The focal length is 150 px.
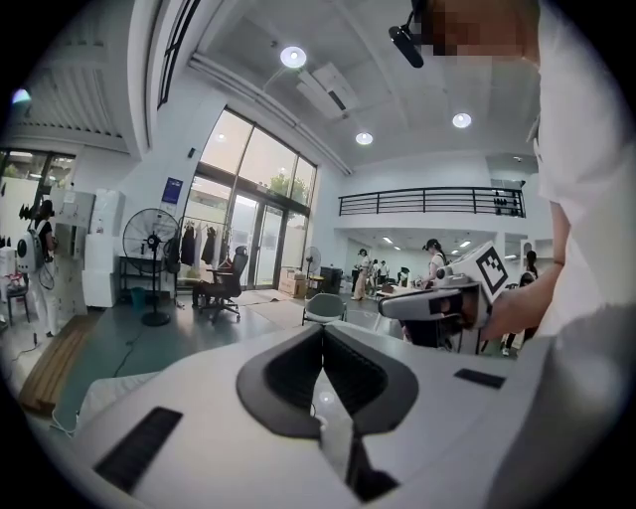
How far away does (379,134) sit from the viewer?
394.0 cm

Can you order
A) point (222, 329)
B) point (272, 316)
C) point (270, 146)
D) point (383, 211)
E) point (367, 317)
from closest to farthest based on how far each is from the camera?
point (222, 329) < point (272, 316) < point (367, 317) < point (270, 146) < point (383, 211)

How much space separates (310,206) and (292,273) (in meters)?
2.397

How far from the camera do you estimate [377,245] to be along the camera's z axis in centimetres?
606.3

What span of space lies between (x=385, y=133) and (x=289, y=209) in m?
3.942

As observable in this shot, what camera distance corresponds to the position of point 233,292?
2051mm

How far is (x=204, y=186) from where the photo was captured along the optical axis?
2461mm

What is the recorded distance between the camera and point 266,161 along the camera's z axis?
11.560 feet

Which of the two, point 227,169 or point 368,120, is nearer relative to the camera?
point 227,169

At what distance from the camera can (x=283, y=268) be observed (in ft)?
13.543

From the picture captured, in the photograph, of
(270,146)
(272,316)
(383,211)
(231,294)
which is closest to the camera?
(231,294)

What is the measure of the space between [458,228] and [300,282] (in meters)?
4.410

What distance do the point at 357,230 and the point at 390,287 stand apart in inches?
131.24

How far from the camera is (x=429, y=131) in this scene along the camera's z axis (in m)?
3.162

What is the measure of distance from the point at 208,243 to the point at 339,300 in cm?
253.8

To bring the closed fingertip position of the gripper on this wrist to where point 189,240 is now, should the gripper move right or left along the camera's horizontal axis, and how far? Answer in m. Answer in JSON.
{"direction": "left", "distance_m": 2.271}

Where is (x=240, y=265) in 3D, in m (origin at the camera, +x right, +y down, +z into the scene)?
(-1.248, 0.209, 2.199)

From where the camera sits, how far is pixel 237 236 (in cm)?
315.7

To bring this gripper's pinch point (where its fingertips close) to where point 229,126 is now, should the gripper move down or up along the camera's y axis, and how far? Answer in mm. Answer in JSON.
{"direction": "up", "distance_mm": 2988}

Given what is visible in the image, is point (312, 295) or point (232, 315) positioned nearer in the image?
point (232, 315)

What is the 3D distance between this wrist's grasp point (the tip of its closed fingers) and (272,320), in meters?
2.492

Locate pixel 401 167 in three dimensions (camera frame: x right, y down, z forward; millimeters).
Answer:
(2756, -2876, 4285)

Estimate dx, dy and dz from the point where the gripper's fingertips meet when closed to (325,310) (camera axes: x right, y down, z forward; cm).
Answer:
(5.1, 58.7, 147.9)

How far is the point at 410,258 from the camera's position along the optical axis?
575.3cm

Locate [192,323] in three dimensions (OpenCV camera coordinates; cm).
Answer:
(-170.6, 94.9, 152.9)

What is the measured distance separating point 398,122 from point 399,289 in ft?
15.586

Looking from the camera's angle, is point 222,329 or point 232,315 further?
point 232,315
